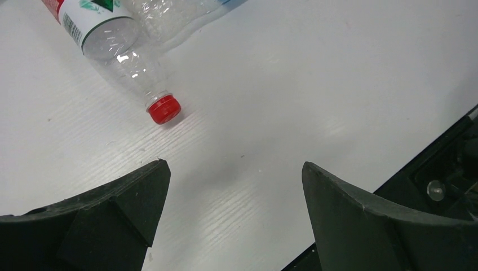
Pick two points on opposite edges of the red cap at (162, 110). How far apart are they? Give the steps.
Real size ≈ 3.0 cm
Endpoints: (152, 118), (176, 101)
Size in pixels = √((176 − 152)² + (118 − 101)²) = 29 px
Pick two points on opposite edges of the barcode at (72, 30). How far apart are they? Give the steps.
Real size ≈ 2.8 cm
Endpoints: (63, 17), (80, 40)
Size in pixels = √((80 − 63)² + (40 − 17)²) = 29 px
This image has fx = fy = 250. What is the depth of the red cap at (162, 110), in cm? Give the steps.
Depth = focal length × real size / size in pixels = 250 × 3.0 / 29 = 25.9 cm
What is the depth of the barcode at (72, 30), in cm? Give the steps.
Depth = focal length × real size / size in pixels = 250 × 2.8 / 29 = 24.1 cm
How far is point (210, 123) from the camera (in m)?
0.300
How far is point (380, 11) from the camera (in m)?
0.357
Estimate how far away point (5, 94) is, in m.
0.261
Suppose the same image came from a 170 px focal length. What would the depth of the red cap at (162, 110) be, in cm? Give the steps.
Depth = focal length × real size / size in pixels = 170 × 3.0 / 29 = 17.6 cm
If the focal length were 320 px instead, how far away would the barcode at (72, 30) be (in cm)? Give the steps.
Depth = focal length × real size / size in pixels = 320 × 2.8 / 29 = 30.9 cm
